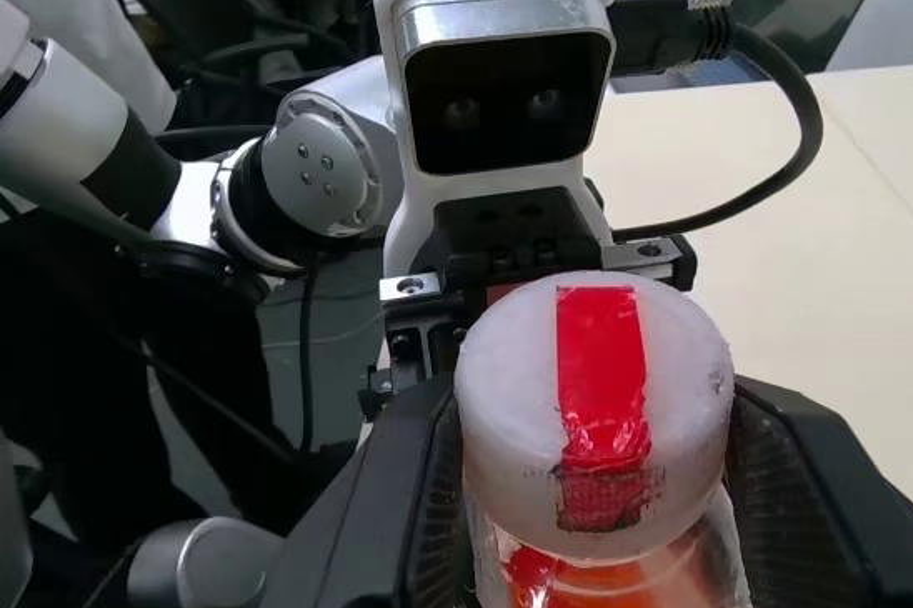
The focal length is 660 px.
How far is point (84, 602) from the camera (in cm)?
37.1
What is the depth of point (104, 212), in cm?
29.5
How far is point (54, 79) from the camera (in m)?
0.262
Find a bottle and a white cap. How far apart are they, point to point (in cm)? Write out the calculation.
Bottle: pixel (593, 377), depth ≈ 8.4 cm
White cap: pixel (517, 435), depth ≈ 8.0 cm
Offset in the image plane ≈ 1.2 cm
Depth offset = 8.4 - 8.0 = 0.4 cm
Straight-line distance = √(offset in the image plane² + depth offset²) = √(1.2² + 0.4²) = 1.3 cm
